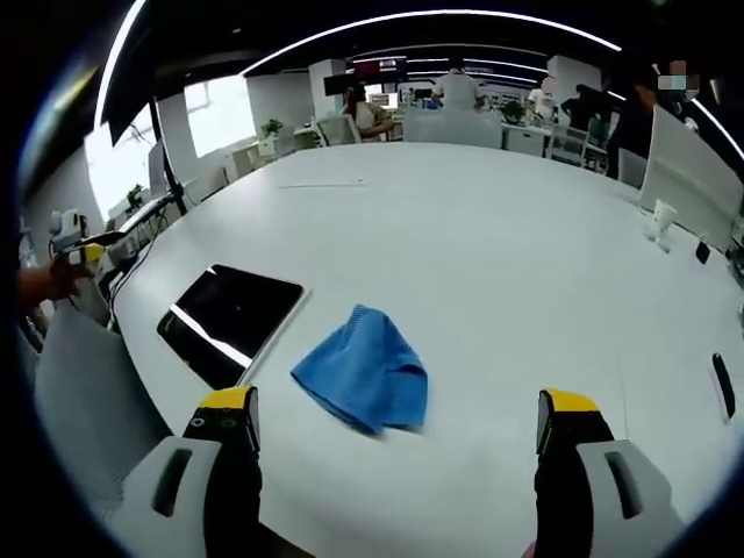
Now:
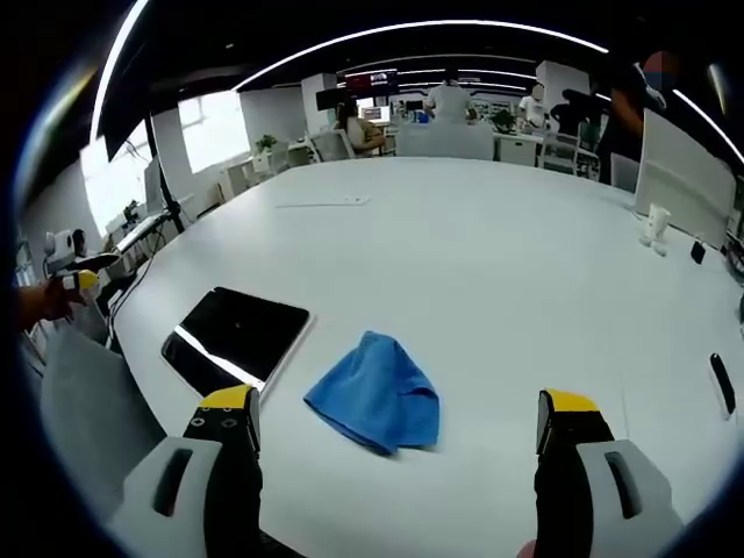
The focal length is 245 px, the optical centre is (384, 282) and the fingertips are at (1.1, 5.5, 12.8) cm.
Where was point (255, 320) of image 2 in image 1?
[249, 296]
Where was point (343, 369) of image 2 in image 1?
[332, 343]
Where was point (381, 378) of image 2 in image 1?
[369, 353]
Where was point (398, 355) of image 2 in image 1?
[388, 330]
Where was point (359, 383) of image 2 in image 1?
[347, 358]
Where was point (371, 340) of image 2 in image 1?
[361, 313]
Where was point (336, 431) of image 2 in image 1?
[320, 407]
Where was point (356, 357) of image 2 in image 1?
[345, 331]
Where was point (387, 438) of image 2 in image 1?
[372, 416]
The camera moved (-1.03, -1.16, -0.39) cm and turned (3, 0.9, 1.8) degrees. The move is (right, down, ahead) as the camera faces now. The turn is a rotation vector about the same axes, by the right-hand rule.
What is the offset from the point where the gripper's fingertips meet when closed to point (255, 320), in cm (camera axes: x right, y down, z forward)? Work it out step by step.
In image 1: (249, 296)
Lens distortion: large, but it has little effect on this depth
Without the rotation = (249, 296) rotated by (-3, -0.9, -1.8) degrees = (244, 313)
Parallax in x = 244 - 255 = -11 px
Pixels from centre = 244 - 384 = -140 px
Depth = (focal length * move right - pixels from centre * move ahead) / parallax = (245 * (-1.03) - (-140) * (-0.39)) / (-11) = (-252.35 - 54.6) / (-11) = -306.95 / (-11) = 27.9 cm
Right of the camera ~ -16.5 cm
Down from the camera ~ 4.8 cm
Offset = (right, down, depth) - fingertips = (-16.5, 4.8, 27.9) - (1.1, 5.5, 12.8) = (-17.6, -0.7, 15.1) cm
Between the fingers? no
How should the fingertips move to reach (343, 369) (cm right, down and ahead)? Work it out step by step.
In image 1: (332, 343)
Lens distortion: too large to triangulate
Estimated depth ~ 21.2 cm
Right of the camera ~ -3.7 cm
Down from the camera ~ 7.9 cm
Offset = (right, down, depth) - fingertips = (-3.7, 7.9, 21.2) - (1.1, 5.5, 12.8) = (-4.8, 2.4, 8.4) cm
Between the fingers? no
